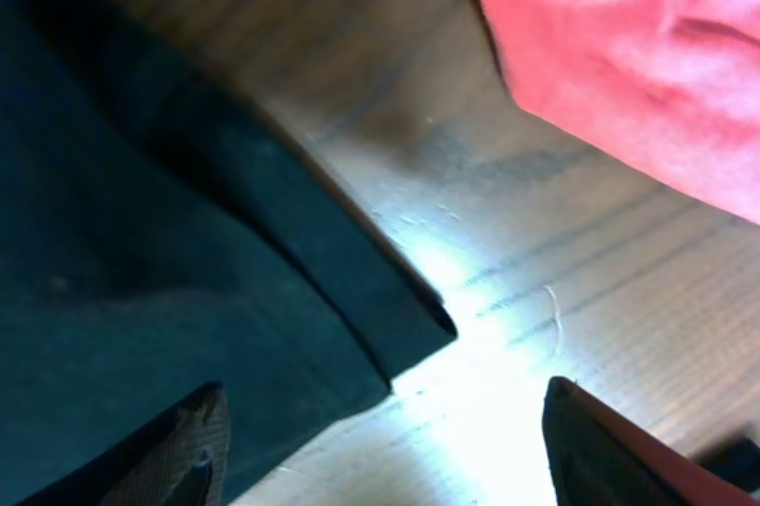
| the dark fabric at (x=121, y=298) left or right of hand | left |
| finger-to-cloth at (x=688, y=80) gap | 5 inches |
